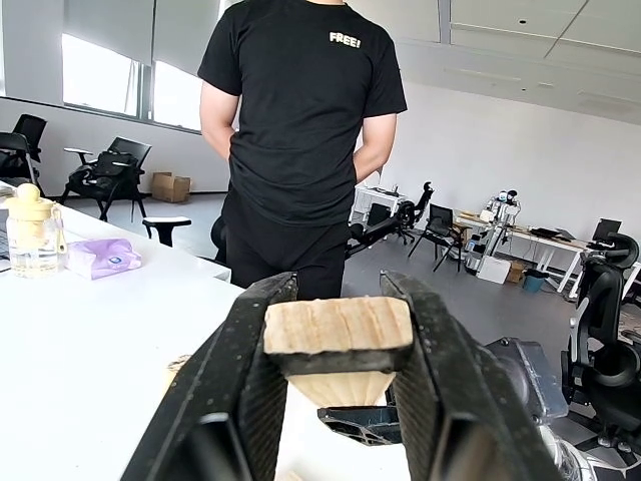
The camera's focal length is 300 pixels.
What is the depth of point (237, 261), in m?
0.896
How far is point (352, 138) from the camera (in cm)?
81.4
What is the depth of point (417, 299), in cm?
7.3
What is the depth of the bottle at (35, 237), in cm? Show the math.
Actual size ~ 18.8 cm
Edges: (30, 184), (40, 276)
Size in pixels = sqrt((40 - 30)**2 + (276 - 184)**2) = 93 px
Depth = focal length * actual size / size in pixels = 300 * 18.8 / 93 = 60.6 cm
